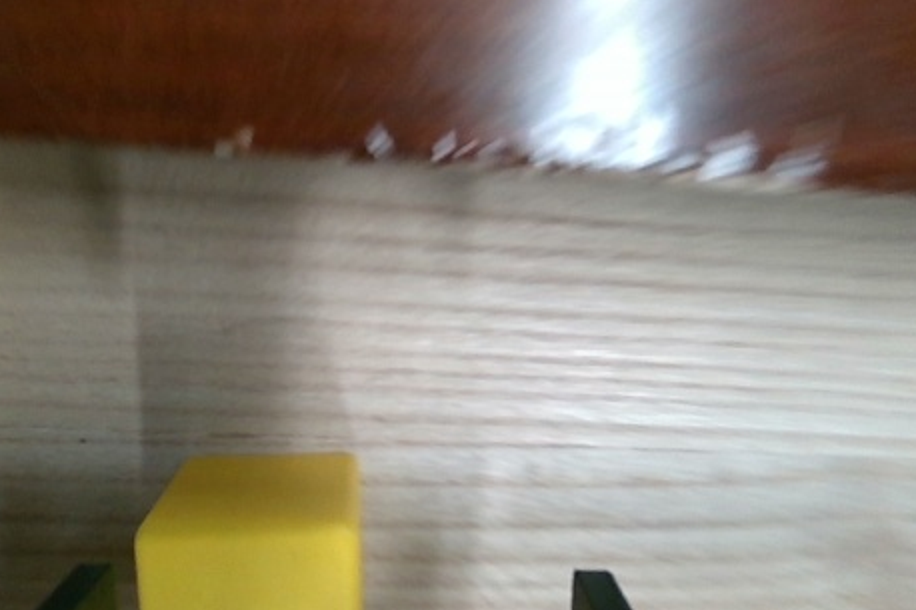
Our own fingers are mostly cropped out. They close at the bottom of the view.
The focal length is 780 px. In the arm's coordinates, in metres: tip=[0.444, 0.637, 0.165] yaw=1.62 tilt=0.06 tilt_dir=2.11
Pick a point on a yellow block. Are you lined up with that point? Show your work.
Yellow block: at (249, 545)
Spot straight below the gripper: (352, 571)
Offset right in the picture ≈ -0.023 m
Offset up in the picture ≈ 0.007 m
Picture right, in the arm's axes = (cos(yaw), sin(yaw)) = (cos(1.62), sin(1.62)) = (-0.049, 0.999)
Picture up, in the arm's axes = (-sin(yaw), cos(yaw)) = (-0.999, -0.049)
Move = offset right × picture right + offset up × picture up = -0.023 × (-0.049, 0.999) + 0.007 × (-0.999, -0.049) = (-0.006, -0.023) m
Target = tip + move = (0.444, 0.637) + (-0.006, -0.023) = (0.438, 0.614) m
Length of the move = √((-0.006)² + (-0.023)²) = 0.024 m
Lined up (within 0.02 m)? 0.024 ≥ 0.02, so no
